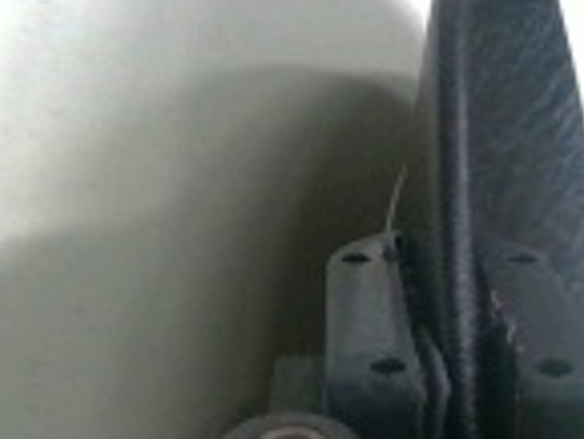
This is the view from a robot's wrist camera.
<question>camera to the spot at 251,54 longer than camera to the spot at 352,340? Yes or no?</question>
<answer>Yes</answer>
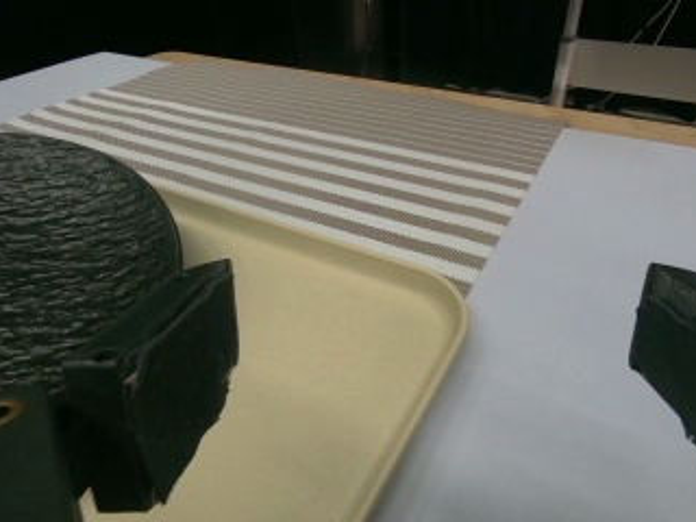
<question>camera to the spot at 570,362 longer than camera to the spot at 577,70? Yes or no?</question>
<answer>No</answer>
